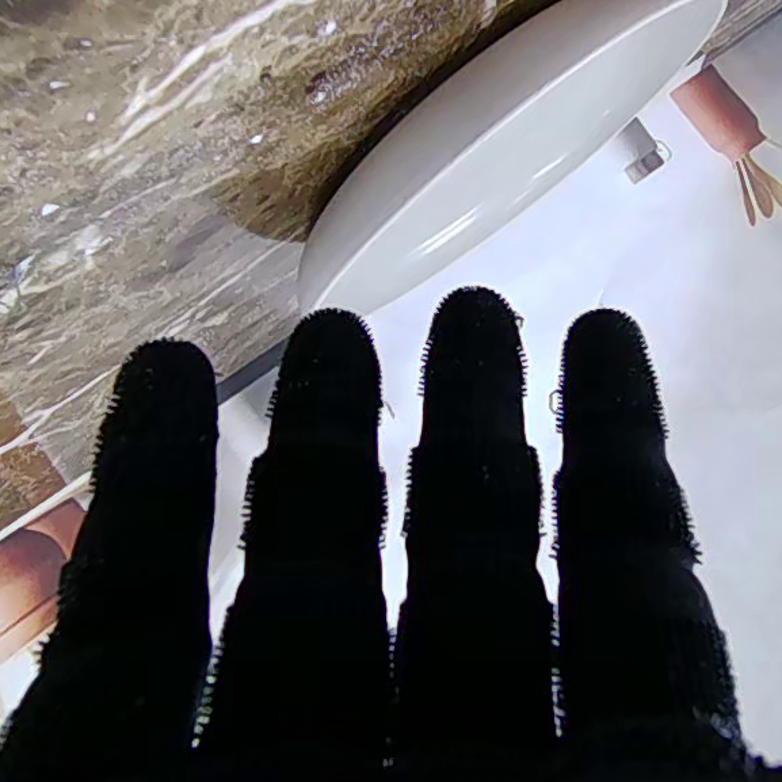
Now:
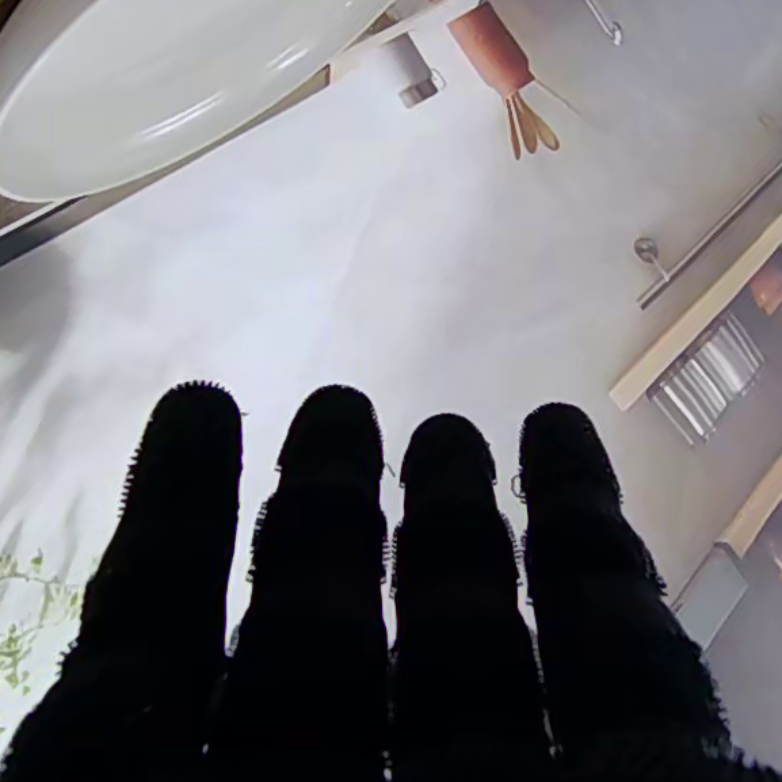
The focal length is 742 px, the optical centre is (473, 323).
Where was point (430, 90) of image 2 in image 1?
[656, 162]
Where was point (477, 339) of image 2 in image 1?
[721, 418]
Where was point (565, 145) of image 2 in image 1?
out of view
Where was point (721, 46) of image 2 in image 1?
out of view
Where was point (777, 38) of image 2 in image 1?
out of view
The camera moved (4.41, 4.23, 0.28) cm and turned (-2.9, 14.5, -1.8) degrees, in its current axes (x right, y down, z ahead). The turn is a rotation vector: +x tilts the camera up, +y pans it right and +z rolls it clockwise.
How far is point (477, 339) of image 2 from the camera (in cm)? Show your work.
Match in image 1: (721, 418)
Lens distortion: small
Corrected for the turn = (721, 418) rotated by (2.9, -14.5, 1.8) degrees = (522, 381)
Shift in x = 522 - 477 = 45 px
Pixels from centre = 522 - 473 = 49 px
Depth = (focal length × move right - pixels from centre × move ahead) / shift = (742 × 4.41 - 49 × 0.28) / 45 = (3272.22 - 13.72) / 45 = 3258.5 / 45 = 72.4 cm
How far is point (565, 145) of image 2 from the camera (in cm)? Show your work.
Match in image 1: out of view, so can't triangulate
Depth ≈ 81.5 cm
